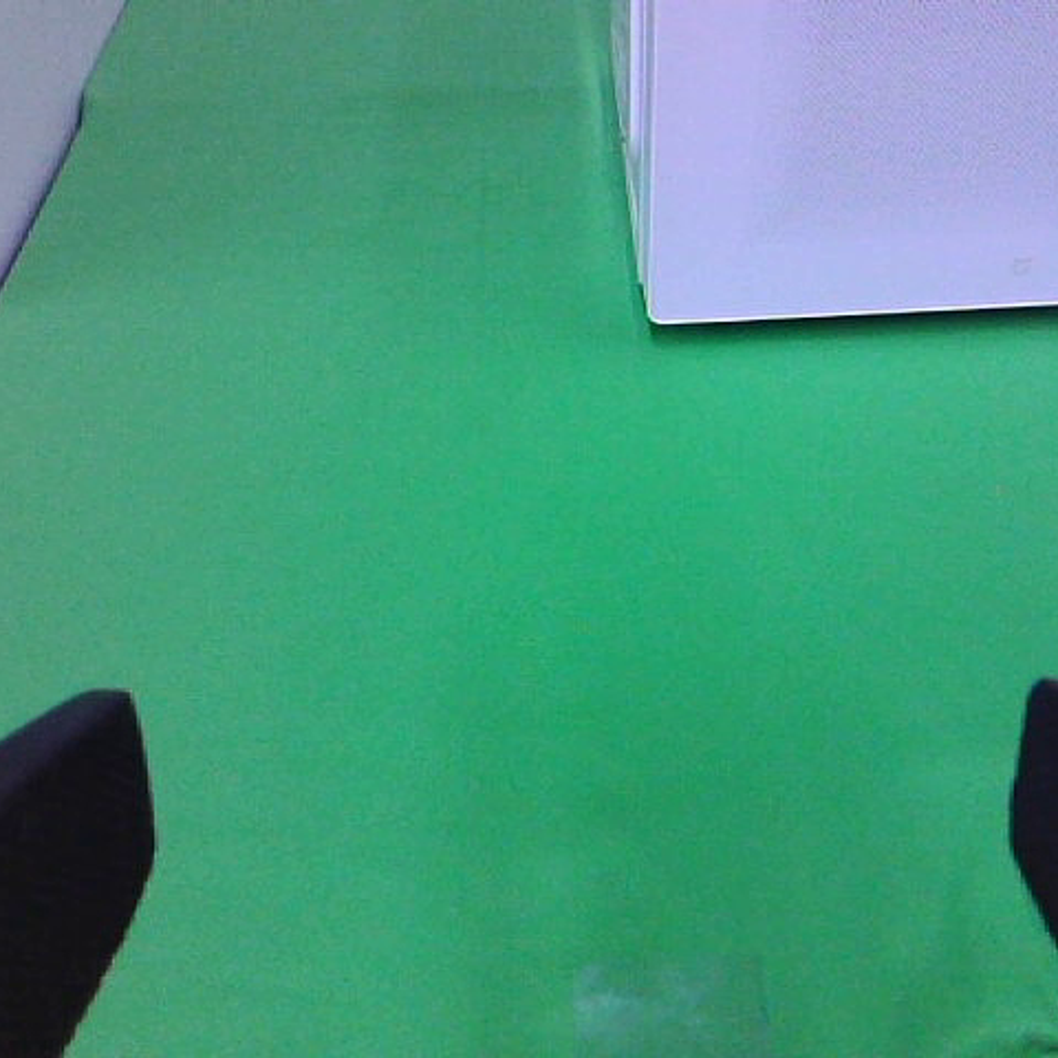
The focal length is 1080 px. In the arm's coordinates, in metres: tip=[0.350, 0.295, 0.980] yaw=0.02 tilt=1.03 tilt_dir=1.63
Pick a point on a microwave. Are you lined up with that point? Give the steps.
Microwave: pixel (966, 155)
Spot straight below the gripper: below the image
Error right in the image ~ 0.163 m
Error up in the image ~ 0.366 m
Image right, in the arm's axes = (cos(yaw), sin(yaw)) = (cos(0.02), sin(0.02)) = (1.000, 0.020)
Image up, in the arm's axes = (-sin(yaw), cos(yaw)) = (-0.020, 1.000)
Move = error right * image right + error up * image up = 0.163 * (1.000, 0.020) + 0.366 * (-0.020, 1.000) = (0.156, 0.369) m
Goal = tip + move = (0.350, 0.295) + (0.156, 0.369) = (0.506, 0.664) m
Distance to move = sqrt(0.156**2 + 0.369**2) = 0.401 m
Lined up (within 0.02 m)? 0.401 >= 0.02, so no
